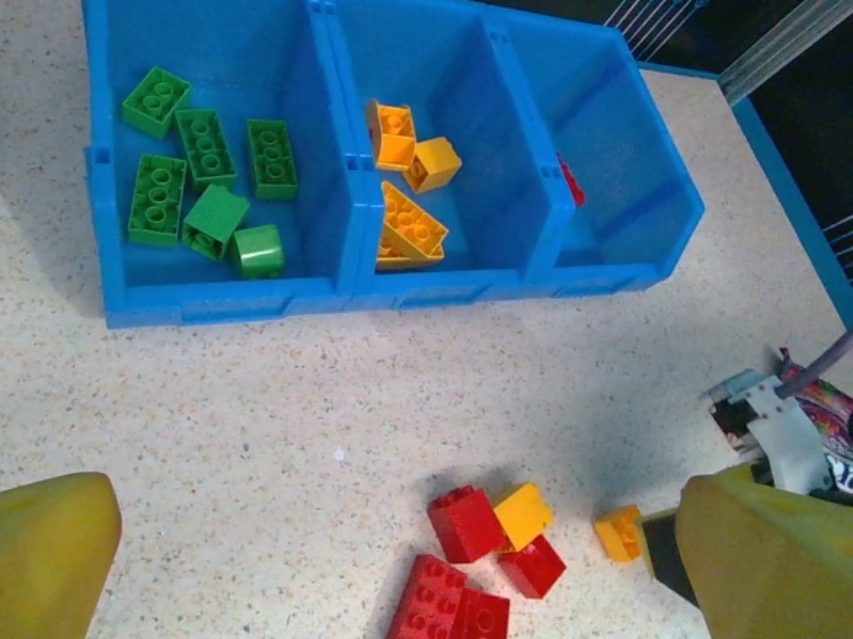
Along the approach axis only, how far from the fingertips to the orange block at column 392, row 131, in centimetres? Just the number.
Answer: 42.3
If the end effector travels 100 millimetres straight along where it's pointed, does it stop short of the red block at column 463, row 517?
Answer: yes
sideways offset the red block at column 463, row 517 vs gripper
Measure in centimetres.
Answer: 4.6 to the right
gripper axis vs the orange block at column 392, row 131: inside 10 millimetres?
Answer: no
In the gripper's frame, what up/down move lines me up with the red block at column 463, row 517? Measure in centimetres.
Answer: 22.6 down
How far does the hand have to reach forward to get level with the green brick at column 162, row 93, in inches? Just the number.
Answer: 15.6
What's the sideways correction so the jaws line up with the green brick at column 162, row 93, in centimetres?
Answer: 18.5 to the left
